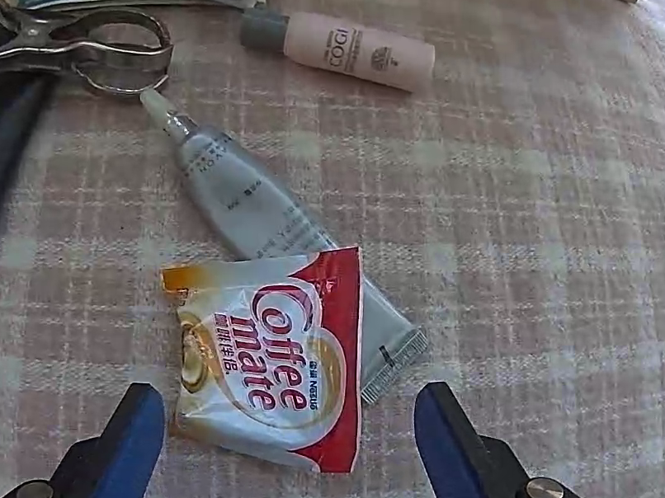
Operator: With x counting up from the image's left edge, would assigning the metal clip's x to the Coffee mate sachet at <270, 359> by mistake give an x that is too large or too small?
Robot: too small
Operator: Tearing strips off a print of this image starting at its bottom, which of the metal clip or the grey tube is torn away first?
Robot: the grey tube
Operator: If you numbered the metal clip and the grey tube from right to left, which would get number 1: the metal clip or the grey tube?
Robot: the grey tube
